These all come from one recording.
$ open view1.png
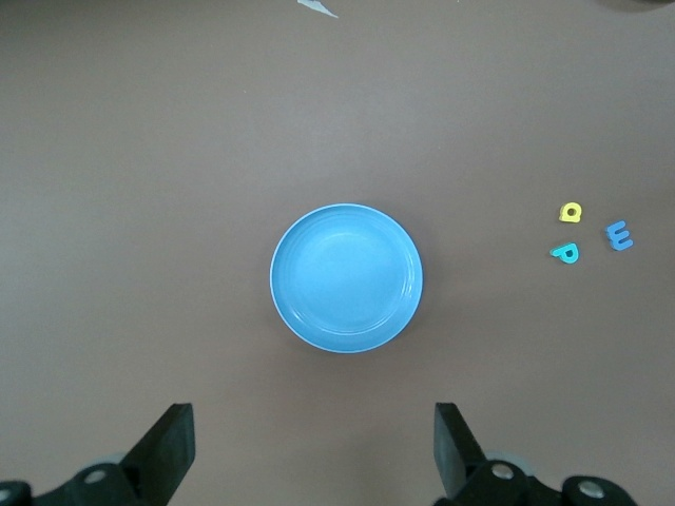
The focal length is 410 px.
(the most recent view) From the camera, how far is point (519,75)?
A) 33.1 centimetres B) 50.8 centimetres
B
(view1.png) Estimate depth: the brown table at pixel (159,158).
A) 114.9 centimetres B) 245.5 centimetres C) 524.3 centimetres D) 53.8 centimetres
D
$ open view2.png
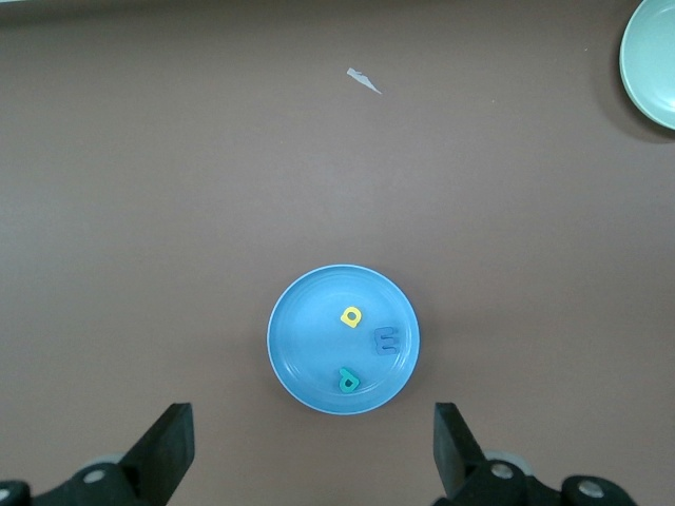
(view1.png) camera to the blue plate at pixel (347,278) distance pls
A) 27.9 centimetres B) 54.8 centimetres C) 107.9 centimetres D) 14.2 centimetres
B
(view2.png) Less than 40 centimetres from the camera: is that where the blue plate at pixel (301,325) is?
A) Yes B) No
B
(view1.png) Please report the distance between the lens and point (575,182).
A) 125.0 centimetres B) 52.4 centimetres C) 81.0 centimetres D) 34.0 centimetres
B
